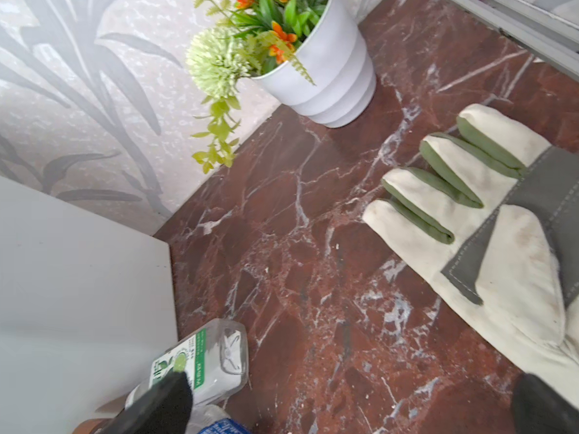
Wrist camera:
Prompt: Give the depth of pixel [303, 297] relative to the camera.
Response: Roughly 346 mm from the viewpoint.

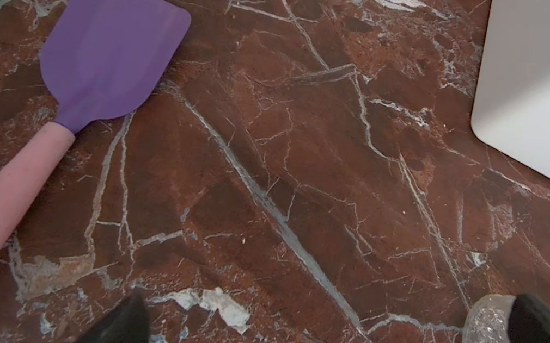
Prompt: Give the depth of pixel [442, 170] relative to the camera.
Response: Roughly 285 mm from the viewpoint.

